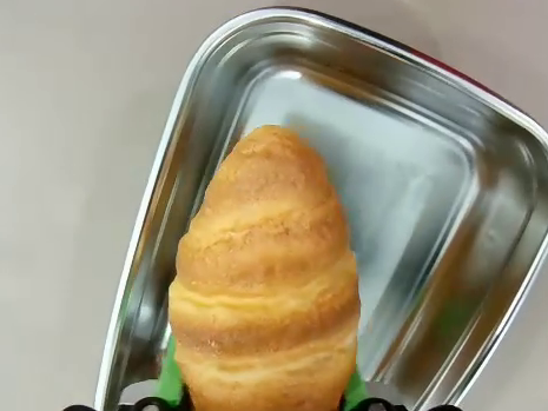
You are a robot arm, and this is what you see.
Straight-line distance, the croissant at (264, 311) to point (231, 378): 0.8 inches.
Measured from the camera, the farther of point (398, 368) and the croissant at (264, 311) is point (398, 368).
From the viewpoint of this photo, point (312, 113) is 6.6 inches away.
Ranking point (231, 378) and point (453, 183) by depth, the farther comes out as point (453, 183).
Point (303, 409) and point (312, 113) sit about 4.4 inches from each other.
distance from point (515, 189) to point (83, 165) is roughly 7.2 inches
